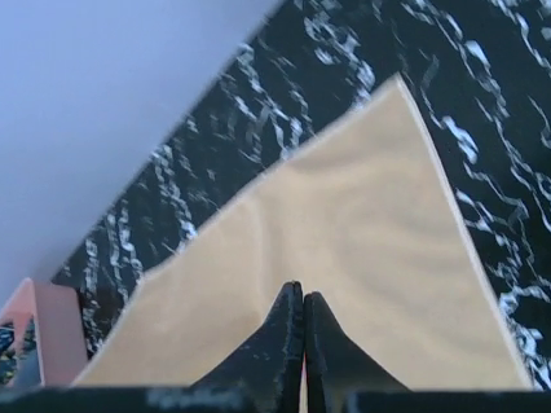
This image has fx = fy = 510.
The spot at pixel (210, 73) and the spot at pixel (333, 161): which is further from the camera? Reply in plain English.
The spot at pixel (210, 73) is deeper.
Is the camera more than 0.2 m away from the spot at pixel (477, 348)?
Yes.
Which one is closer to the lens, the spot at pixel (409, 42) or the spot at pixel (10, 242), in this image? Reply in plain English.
The spot at pixel (409, 42) is closer to the camera.
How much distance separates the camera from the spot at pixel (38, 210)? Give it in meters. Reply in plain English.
0.851 m or so.
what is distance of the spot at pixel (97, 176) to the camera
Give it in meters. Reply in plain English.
Close to 0.837 m.
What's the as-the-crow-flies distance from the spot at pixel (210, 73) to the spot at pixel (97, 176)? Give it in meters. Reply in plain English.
~0.256 m
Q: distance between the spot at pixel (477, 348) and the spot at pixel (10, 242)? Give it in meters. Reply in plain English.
I get 0.787 m.
